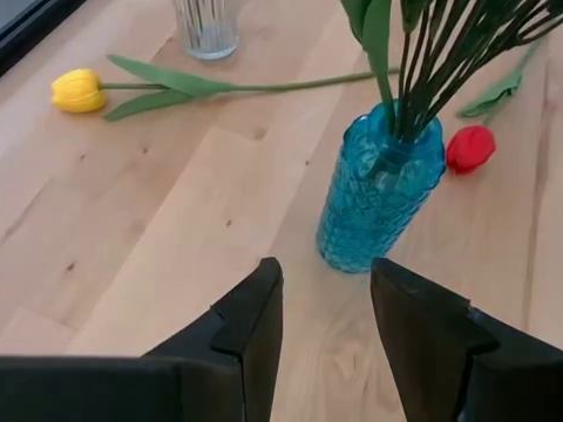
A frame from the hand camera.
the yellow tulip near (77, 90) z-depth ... 0.33m
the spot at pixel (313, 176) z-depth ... 0.32m
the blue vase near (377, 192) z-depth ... 0.19m
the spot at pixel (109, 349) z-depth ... 0.25m
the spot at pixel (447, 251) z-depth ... 0.29m
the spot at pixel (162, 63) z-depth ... 0.38m
